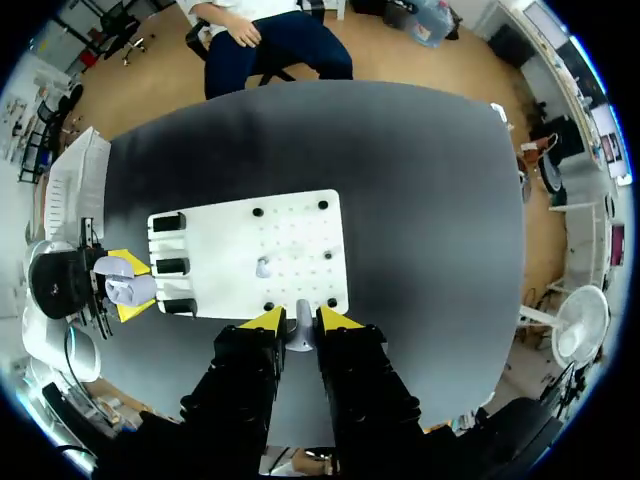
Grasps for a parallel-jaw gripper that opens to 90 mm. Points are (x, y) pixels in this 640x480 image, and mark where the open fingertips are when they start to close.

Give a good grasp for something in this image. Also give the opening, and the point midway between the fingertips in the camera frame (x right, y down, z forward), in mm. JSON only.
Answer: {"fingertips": [[253, 274], [276, 260]], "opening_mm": 35, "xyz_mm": [-53, 42, 253]}

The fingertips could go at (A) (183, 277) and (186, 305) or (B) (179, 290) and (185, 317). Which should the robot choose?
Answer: B

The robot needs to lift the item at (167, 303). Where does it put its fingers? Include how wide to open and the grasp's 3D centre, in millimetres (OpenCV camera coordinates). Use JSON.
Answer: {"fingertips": [[181, 290], [187, 318]], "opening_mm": 43, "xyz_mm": [-183, 106, 261]}

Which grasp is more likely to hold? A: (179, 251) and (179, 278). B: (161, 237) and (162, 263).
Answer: A

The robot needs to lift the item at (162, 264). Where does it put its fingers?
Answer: [[176, 250], [179, 279]]

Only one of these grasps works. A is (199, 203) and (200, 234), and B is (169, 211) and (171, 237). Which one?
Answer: B

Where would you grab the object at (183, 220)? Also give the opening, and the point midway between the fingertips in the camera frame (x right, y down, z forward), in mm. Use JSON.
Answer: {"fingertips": [[172, 209], [175, 239]], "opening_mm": 43, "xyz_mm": [-195, -13, 262]}

